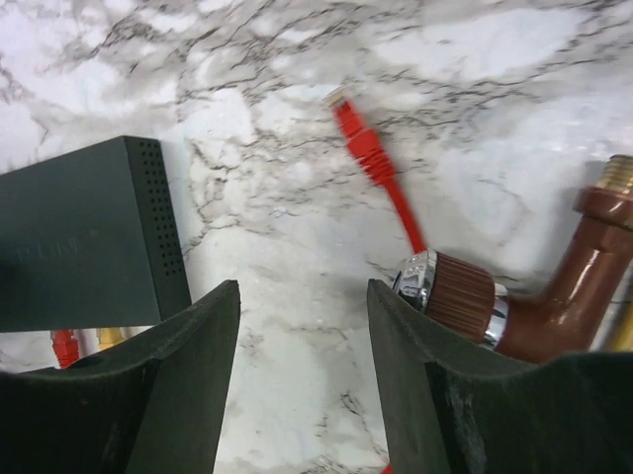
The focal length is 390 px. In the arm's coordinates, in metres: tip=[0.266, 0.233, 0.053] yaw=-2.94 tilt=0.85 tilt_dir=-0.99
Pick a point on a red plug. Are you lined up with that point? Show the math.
Red plug: at (64, 343)
Spot straight below the gripper: (339, 272)
Offset right in the image ≈ -0.185 m
Offset up in the image ≈ -0.056 m
Image right, in the arm's axes = (cos(yaw), sin(yaw)) = (cos(-2.94), sin(-2.94)) = (-0.980, -0.200)
Image up, in the arm's axes = (-sin(yaw), cos(yaw)) = (0.200, -0.980)
Move = offset right · image right + offset up · image up = -0.185 · (-0.980, -0.200) + (-0.056) · (0.200, -0.980) = (0.170, 0.092) m
Goal = tip + move = (0.266, 0.233) + (0.170, 0.092) = (0.436, 0.325) m
Distance to move = √(0.170² + 0.092²) = 0.193 m
Lined up (within 0.02 m)? 0.193 ≥ 0.02, so no
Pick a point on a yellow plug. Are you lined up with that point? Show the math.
Yellow plug: at (109, 336)
Spot straight below the gripper: (339, 272)
Offset right in the image ≈ -0.140 m
Offset up in the image ≈ -0.045 m
Image right, in the arm's axes = (cos(yaw), sin(yaw)) = (cos(-2.94), sin(-2.94)) = (-0.980, -0.200)
Image up, in the arm's axes = (-sin(yaw), cos(yaw)) = (0.200, -0.980)
Move = offset right · image right + offset up · image up = -0.140 · (-0.980, -0.200) + (-0.045) · (0.200, -0.980) = (0.128, 0.072) m
Goal = tip + move = (0.266, 0.233) + (0.128, 0.072) = (0.394, 0.305) m
Distance to move = √(0.128² + 0.072²) = 0.147 m
Lined up (within 0.02 m)? 0.147 ≥ 0.02, so no
